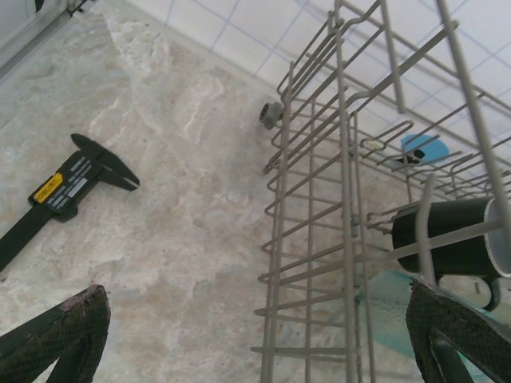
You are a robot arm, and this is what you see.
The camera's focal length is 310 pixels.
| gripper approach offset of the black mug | 6.0 inches |
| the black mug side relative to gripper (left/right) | right |
